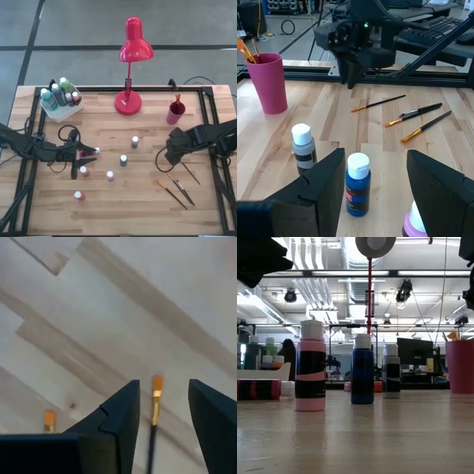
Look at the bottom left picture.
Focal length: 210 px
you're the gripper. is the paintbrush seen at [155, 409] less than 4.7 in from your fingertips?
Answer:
yes
